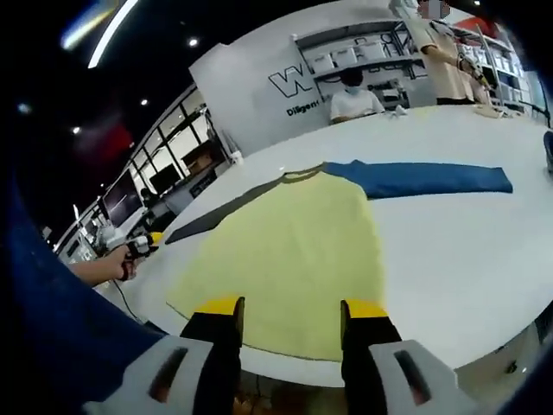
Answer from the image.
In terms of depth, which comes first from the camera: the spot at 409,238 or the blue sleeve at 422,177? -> spot at 409,238
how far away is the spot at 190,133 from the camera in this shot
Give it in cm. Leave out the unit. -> 343.1
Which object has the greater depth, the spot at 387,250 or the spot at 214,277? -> spot at 214,277
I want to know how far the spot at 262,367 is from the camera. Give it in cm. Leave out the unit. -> 13.3
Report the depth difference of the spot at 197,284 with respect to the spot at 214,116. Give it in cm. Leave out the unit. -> -216.5
